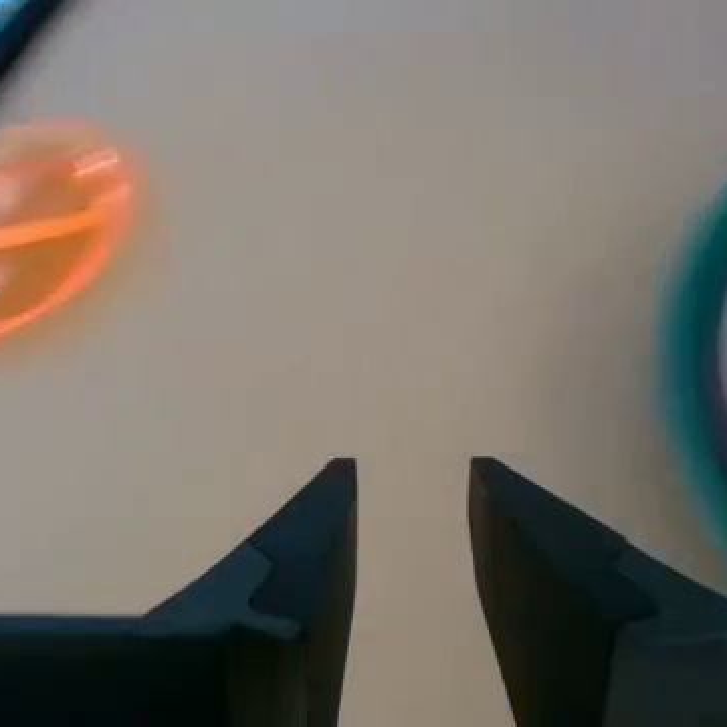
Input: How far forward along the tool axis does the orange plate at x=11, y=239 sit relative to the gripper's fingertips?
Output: about 27.8 centimeters
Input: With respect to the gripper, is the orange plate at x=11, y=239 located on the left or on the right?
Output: left
